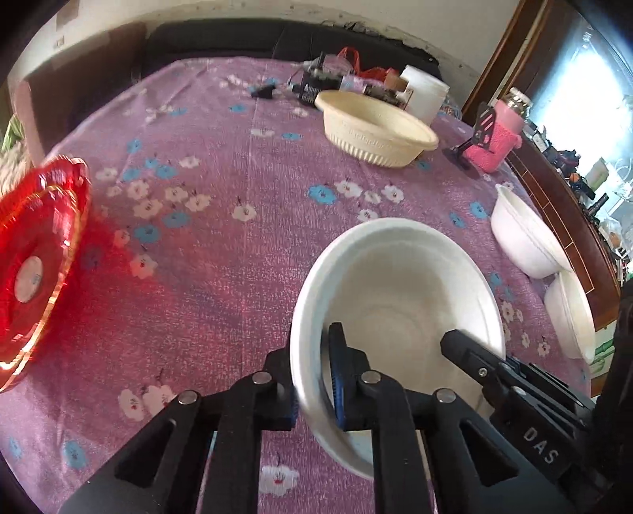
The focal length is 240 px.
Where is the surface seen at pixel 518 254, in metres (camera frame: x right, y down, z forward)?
(0.228, -0.014, 0.204)

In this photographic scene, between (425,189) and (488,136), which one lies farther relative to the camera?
(488,136)

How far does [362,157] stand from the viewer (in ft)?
0.756

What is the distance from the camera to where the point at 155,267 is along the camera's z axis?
138 millimetres

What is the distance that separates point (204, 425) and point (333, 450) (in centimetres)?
4.6

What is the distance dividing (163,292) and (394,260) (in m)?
0.141

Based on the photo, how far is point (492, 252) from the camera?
238 millimetres

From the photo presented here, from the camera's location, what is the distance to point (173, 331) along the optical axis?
0.122 m

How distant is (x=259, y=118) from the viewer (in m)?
0.259

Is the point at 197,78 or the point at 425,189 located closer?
the point at 425,189

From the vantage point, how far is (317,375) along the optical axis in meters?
0.081

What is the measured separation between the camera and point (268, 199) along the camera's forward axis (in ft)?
0.625

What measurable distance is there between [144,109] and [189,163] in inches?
7.47

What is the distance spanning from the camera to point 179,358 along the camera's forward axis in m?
0.116

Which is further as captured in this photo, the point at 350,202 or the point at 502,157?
the point at 502,157

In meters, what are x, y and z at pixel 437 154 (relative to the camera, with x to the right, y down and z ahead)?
(0.196, -0.182, 0.328)

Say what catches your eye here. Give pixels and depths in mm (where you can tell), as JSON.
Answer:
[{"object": "black phone stand", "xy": [474, 138], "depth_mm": 292}, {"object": "white tub", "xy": [425, 92], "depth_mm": 281}, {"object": "pink knit-covered bottle", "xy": [496, 134], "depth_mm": 296}, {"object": "purple flowered tablecloth", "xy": [222, 221], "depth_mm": 170}, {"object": "red scalloped plate", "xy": [35, 257]}, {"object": "cream ribbed bowl", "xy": [376, 126]}]

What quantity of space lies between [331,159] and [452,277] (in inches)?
6.78
